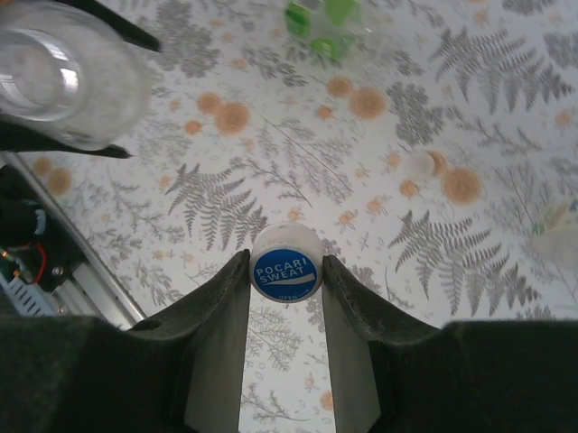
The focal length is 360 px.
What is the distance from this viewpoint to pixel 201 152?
464 mm

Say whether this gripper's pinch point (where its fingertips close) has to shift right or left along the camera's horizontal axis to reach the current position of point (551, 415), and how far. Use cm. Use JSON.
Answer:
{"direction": "right", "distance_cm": 2.3}

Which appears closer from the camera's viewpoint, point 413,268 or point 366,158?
point 413,268

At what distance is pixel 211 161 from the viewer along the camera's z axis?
45.9cm

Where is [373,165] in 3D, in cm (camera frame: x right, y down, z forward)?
(9.7, -5.8, 41.8)

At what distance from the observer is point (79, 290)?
469mm

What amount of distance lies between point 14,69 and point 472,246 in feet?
1.324

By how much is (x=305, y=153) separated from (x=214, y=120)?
133 millimetres

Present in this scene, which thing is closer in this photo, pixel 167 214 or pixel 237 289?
pixel 237 289

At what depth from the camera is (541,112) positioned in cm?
39.1

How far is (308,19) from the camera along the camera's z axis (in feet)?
1.332

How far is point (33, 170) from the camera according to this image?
514 millimetres

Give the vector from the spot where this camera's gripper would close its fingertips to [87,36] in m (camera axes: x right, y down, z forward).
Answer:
(-0.095, -0.104, 0.017)

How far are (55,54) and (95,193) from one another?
0.367 metres

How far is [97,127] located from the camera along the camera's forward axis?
184 millimetres

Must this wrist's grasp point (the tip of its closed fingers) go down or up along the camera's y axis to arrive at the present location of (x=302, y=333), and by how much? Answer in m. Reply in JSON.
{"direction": "down", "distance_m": 0.115}

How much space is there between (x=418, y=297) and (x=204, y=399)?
355mm

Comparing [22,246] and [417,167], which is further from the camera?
[22,246]

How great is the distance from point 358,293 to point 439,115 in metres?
0.377

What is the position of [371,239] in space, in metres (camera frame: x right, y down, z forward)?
(0.092, 0.028, 0.404)

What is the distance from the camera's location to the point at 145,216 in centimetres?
46.5

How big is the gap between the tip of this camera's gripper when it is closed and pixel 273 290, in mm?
16

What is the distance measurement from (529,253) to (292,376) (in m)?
0.288

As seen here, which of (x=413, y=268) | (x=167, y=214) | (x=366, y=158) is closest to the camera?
(x=413, y=268)

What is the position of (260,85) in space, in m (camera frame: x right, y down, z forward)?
(-0.040, -0.170, 0.464)

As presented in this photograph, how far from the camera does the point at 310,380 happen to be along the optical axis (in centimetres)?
39.1

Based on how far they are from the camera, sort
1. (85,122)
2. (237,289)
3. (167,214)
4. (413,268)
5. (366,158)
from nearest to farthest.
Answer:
1. (237,289)
2. (85,122)
3. (413,268)
4. (366,158)
5. (167,214)
